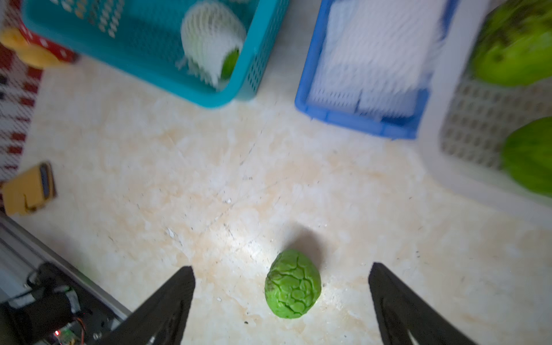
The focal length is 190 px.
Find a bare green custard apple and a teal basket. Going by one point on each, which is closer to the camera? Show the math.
Bare green custard apple: at (292, 282), depth ≈ 21.1 cm
Teal basket: at (127, 32), depth ≈ 34.4 cm
Comparison: 21.1 < 34.4
Answer: bare green custard apple
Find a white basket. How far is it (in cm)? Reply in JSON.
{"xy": [474, 111], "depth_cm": 21.5}
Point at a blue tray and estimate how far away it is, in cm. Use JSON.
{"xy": [394, 127], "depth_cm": 18.9}
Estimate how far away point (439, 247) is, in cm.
22.8
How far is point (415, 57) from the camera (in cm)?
14.4
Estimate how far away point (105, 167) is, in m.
0.359
